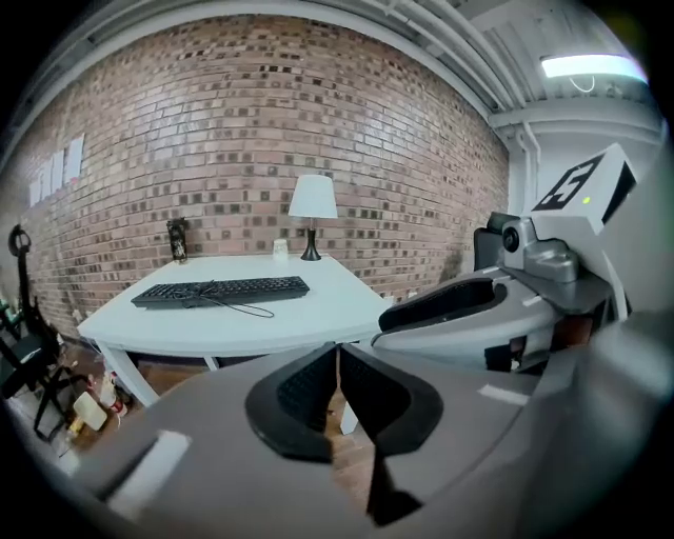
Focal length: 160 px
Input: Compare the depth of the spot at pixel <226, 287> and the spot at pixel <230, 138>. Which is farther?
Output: The spot at pixel <230, 138>.
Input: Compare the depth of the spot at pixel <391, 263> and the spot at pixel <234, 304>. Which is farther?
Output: The spot at pixel <391, 263>.
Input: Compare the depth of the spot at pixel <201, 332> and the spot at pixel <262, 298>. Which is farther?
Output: The spot at pixel <262, 298>.
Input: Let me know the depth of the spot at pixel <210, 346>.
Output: 22 centimetres.
